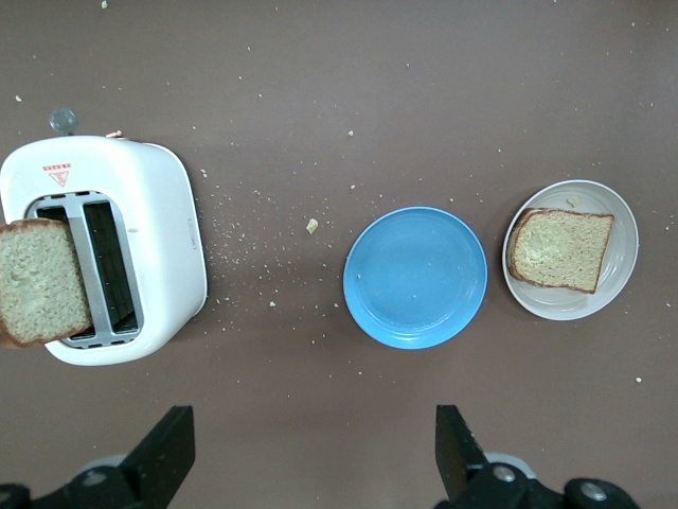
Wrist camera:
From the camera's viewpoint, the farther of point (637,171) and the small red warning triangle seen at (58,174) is point (637,171).
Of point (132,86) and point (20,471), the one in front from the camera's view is point (132,86).
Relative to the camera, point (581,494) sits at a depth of 93 mm.
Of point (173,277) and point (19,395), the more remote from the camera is point (19,395).
